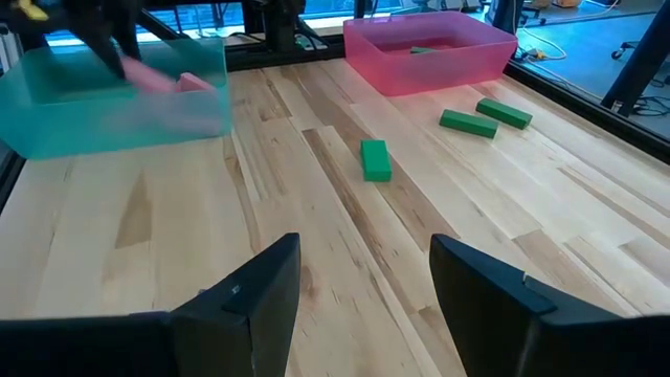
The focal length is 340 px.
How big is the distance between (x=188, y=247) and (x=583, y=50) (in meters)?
4.155

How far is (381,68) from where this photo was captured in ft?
1.709

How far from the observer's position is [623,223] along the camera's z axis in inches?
13.55

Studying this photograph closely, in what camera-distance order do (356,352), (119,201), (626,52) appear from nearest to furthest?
(356,352), (119,201), (626,52)

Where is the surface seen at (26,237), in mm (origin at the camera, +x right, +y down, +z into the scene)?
(-286, 44, 305)

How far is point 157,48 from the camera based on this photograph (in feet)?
1.645

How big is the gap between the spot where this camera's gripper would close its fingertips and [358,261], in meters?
0.194

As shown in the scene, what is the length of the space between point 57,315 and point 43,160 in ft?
0.748

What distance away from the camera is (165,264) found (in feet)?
0.947

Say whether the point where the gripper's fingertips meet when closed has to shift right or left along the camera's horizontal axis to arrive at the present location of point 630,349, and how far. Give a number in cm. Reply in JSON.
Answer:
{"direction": "right", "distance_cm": 2.6}

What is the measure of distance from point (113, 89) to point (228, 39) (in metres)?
0.233

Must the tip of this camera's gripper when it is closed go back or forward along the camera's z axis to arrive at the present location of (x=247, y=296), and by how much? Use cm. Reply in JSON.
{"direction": "back", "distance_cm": 4.4}

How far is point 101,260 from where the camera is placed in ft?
0.949

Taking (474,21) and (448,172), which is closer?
(448,172)

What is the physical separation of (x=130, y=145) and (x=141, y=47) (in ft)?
0.599

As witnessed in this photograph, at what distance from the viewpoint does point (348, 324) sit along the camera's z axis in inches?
10.03

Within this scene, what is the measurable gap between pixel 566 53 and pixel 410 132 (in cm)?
365.6

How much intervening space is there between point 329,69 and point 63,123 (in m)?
0.394

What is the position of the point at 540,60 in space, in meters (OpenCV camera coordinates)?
(1.826, -1.185, 3.110)

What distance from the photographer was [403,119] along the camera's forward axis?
1.580 feet

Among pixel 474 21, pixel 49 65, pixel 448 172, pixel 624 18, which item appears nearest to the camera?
pixel 448 172

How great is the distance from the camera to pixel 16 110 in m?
0.346

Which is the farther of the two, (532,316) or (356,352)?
(356,352)

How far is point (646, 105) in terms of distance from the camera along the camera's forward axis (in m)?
2.482

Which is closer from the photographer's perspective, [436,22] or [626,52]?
[436,22]

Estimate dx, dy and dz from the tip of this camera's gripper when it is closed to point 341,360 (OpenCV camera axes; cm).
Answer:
(-1.1, 10.0, 12.5)

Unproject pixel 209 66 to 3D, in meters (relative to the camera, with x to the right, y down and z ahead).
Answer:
(-0.209, -0.193, 0.534)
